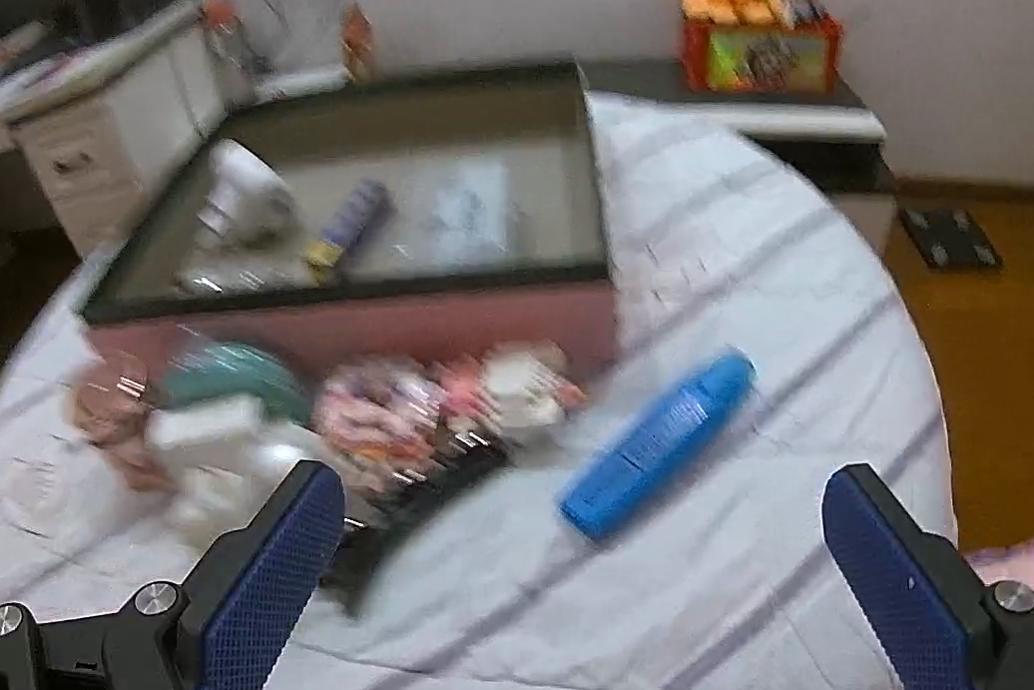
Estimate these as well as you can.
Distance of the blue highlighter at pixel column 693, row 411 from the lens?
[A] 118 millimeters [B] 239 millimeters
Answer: [B] 239 millimeters
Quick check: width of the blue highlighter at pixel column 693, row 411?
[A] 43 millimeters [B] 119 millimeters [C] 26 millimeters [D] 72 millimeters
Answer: [C] 26 millimeters
